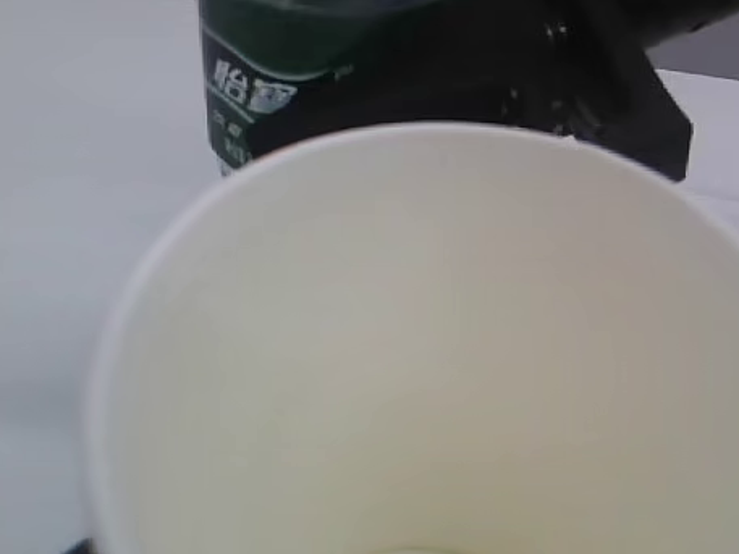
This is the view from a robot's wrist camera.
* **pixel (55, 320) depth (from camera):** 12.3 in.
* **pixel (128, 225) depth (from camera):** 14.2 in.
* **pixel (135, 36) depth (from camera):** 20.5 in.
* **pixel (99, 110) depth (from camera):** 17.4 in.
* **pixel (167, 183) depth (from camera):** 15.3 in.
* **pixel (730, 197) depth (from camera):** 15.6 in.
